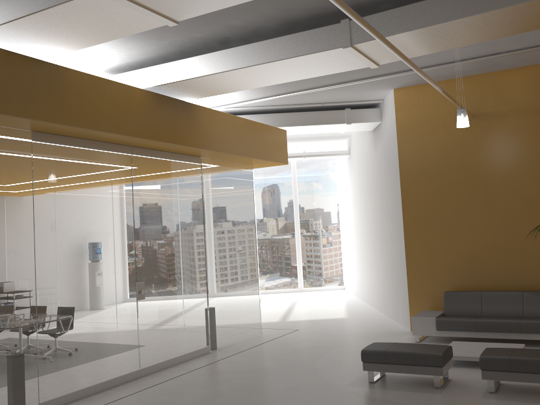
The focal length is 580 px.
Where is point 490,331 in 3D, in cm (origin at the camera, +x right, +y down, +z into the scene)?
(339, 198, 892)

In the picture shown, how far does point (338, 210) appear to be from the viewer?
18803 millimetres

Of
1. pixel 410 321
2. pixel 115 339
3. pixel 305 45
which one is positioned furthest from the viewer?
pixel 410 321

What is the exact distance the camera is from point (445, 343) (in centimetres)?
932

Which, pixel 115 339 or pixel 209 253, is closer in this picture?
pixel 115 339

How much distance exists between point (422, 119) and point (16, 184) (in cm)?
708

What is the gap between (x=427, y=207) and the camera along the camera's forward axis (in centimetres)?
1049

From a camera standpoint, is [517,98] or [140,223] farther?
[517,98]

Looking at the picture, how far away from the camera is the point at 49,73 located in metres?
6.48

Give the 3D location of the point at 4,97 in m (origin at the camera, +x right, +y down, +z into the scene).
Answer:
(-2.76, -1.09, 5.94)

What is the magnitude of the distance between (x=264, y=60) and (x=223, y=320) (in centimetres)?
483

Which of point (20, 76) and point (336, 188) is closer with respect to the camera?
point (20, 76)

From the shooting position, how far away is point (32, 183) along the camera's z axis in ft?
22.2

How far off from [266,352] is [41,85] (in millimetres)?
5394

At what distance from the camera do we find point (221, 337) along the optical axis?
9.92 m

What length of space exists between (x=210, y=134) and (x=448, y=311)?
16.3 ft

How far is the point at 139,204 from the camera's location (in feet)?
27.5

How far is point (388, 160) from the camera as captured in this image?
1160 centimetres

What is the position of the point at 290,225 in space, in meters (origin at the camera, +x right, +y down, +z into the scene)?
(0.67, 0.74, 18.74)

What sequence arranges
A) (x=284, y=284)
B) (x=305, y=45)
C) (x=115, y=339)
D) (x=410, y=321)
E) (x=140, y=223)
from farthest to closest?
(x=284, y=284)
(x=410, y=321)
(x=140, y=223)
(x=115, y=339)
(x=305, y=45)

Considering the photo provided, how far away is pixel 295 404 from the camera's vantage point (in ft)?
21.1

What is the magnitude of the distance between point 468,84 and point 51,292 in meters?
7.63

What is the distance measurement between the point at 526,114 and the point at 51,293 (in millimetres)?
7925
